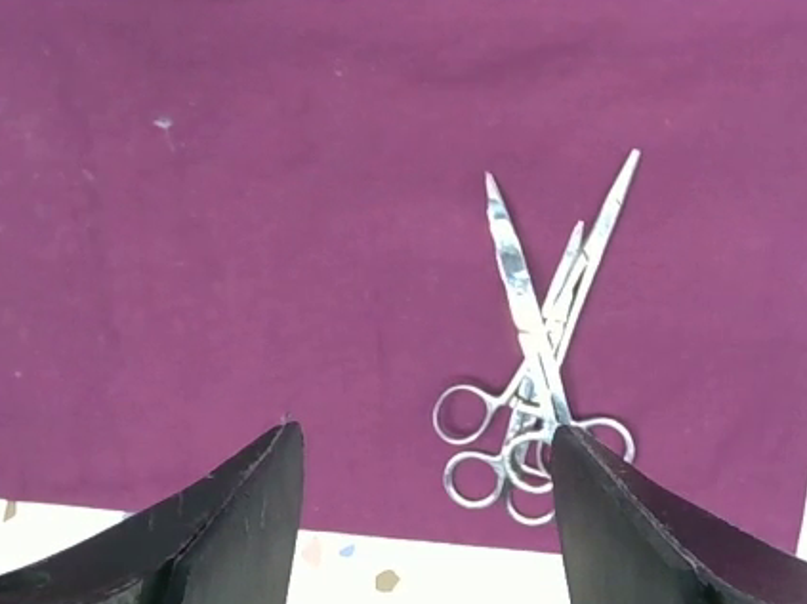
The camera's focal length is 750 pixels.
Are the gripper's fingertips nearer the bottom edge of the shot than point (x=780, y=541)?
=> No.
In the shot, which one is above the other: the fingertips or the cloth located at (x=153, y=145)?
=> In the shot, the cloth located at (x=153, y=145) is above the fingertips.
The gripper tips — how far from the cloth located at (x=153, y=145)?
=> I estimate 23.4 centimetres.
